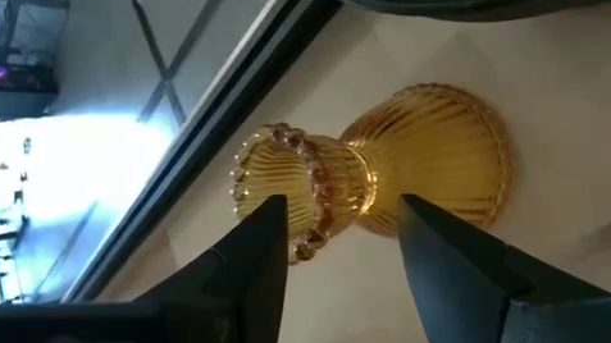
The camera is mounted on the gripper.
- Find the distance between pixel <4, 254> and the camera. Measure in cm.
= 415.8
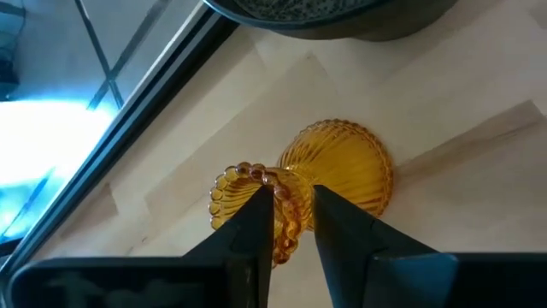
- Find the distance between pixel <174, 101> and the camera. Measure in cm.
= 24.6
